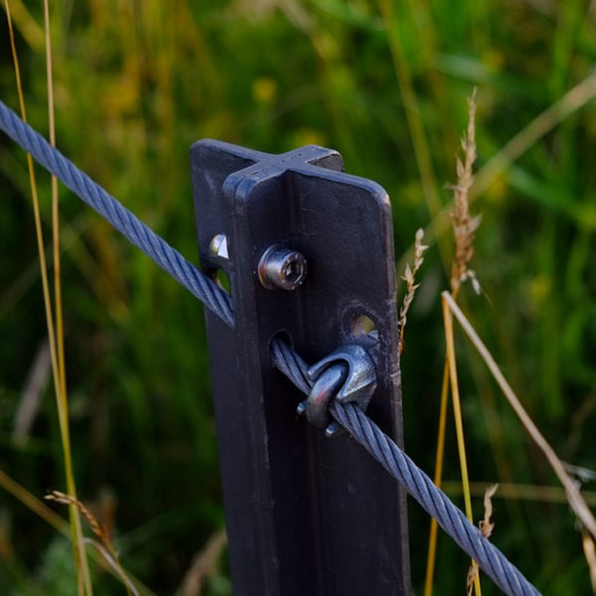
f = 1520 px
Let me know whether the metal wire clamp exceeds 1cm in width.
=> yes
Tell me the distance between the camera and the metal wire clamp. In centimeters, please.
=> 37.5
What's the minimum gripper opening that fits around the dry grass stem at column 463, row 208, in centimeters?
=> 0.9
Work out whether the dry grass stem at column 463, row 208 or the metal bolt at column 281, row 268 is the more distant one.
=> dry grass stem
